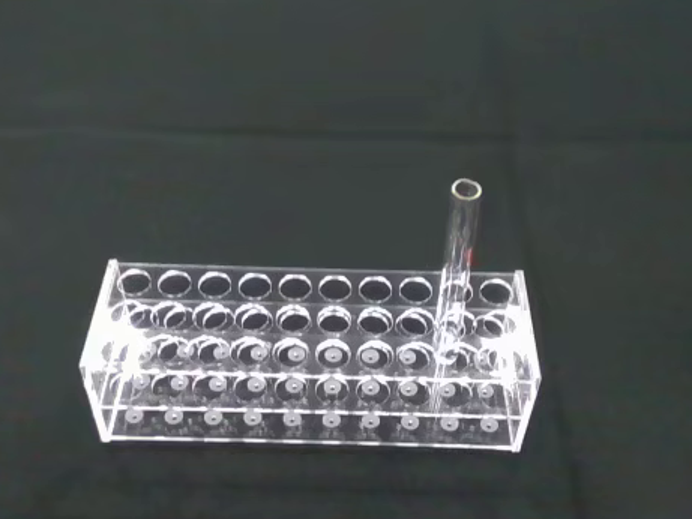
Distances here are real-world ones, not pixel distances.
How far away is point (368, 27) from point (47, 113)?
0.304 metres

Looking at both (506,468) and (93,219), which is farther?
(93,219)

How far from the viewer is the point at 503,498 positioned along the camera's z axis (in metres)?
0.533

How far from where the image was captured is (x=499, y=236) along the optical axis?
2.221 ft

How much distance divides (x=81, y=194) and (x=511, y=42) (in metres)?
0.415

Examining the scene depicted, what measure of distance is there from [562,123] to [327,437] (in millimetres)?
365

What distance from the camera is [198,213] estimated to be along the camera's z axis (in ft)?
2.245

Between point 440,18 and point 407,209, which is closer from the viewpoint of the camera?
point 407,209

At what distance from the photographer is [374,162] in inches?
28.73

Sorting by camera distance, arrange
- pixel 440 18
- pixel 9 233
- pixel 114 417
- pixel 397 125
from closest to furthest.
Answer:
pixel 114 417 < pixel 9 233 < pixel 397 125 < pixel 440 18

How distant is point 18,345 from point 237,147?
0.239m

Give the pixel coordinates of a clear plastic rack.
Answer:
[315, 359]

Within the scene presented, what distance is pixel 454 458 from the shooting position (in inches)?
21.63

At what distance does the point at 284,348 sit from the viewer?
0.544 meters

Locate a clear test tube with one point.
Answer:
(463, 240)

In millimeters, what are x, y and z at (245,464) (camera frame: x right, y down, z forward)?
(-59, 121, 542)

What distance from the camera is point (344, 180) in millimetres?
713

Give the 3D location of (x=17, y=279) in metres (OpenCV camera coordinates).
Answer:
(-0.227, 0.014, 0.634)

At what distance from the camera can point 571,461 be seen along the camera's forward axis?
55.0 cm
